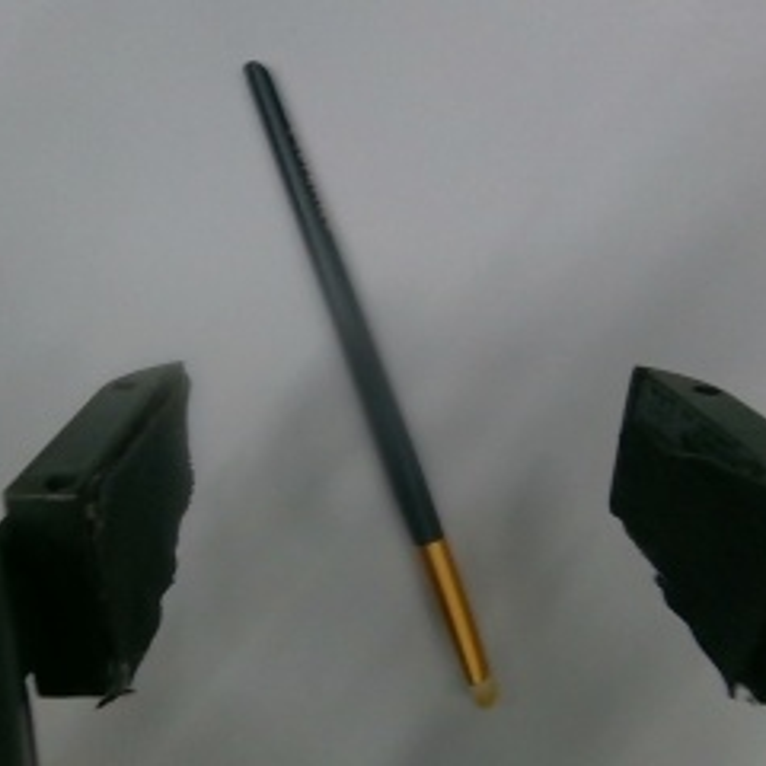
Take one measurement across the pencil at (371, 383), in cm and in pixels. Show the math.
Physical size ~ 15.1 cm
Opposite edges: (255, 61), (487, 703)
Size in pixels = sqrt((487 - 255)**2 + (703 - 61)**2) = 683 px
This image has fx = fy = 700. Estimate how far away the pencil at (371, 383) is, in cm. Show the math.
Distance = focal length * physical size / size in pixels = 700 * 15.1 / 683 = 15.5 cm
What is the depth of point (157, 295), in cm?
15.1
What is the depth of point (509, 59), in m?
0.15
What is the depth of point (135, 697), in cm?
16.1
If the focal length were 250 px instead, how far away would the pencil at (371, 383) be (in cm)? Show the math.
Distance = focal length * physical size / size in pixels = 250 * 15.1 / 683 = 5.5 cm
